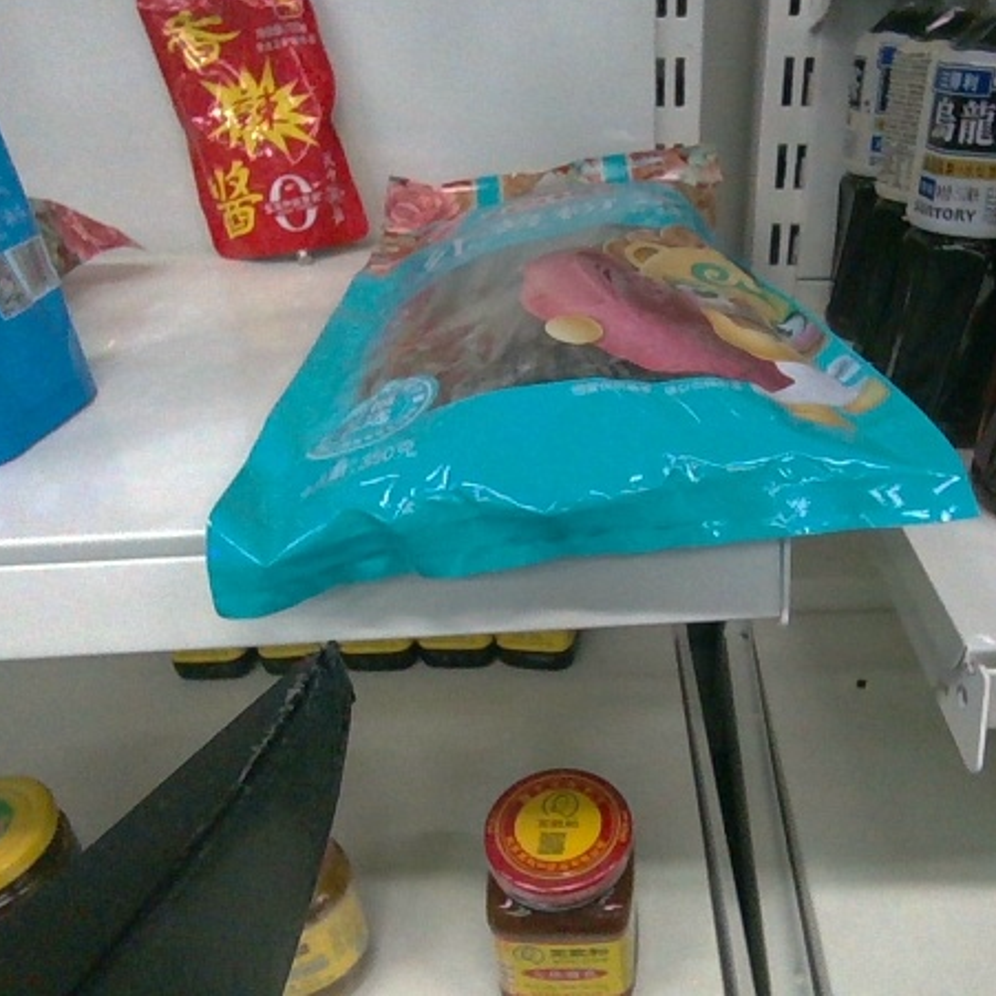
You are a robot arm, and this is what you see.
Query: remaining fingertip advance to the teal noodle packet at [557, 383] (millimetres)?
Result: About 165 millimetres
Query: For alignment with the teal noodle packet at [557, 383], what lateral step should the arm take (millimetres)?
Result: 29 millimetres left
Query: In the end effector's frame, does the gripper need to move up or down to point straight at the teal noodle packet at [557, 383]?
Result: Down
